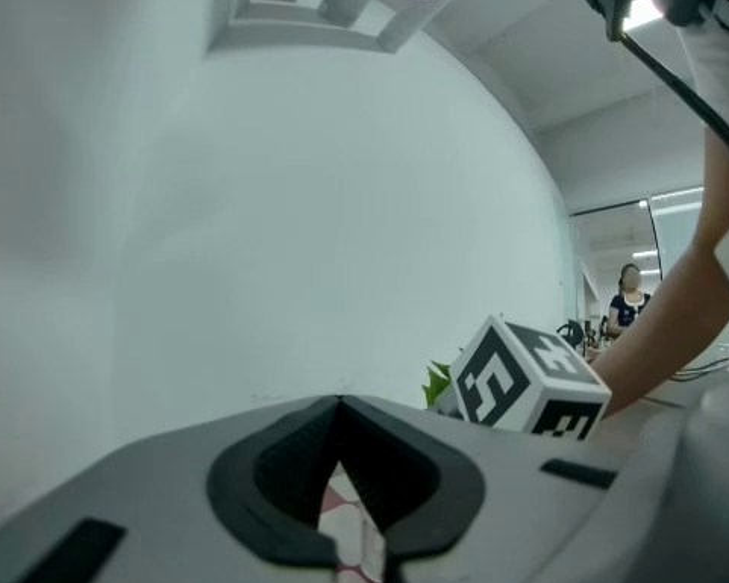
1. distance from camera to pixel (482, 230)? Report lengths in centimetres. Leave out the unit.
75.9
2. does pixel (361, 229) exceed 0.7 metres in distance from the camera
nope
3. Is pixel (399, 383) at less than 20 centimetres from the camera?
nope
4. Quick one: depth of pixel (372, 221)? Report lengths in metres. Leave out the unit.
0.510
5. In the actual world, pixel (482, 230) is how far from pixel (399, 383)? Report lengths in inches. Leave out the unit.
23.4
